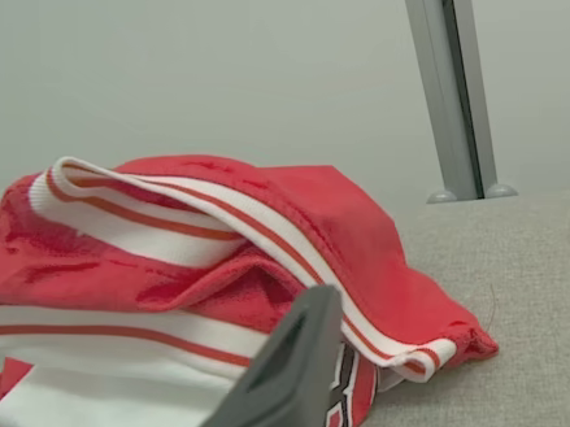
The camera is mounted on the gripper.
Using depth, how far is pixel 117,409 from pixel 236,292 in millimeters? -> 64 mm.
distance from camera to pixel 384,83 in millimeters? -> 705 mm.
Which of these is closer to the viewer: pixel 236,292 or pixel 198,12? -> Pixel 236,292.
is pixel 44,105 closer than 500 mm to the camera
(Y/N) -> N.
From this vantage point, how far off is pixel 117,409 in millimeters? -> 247 mm.
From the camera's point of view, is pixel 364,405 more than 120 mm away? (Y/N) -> Y.
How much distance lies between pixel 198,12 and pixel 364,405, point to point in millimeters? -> 591 mm.
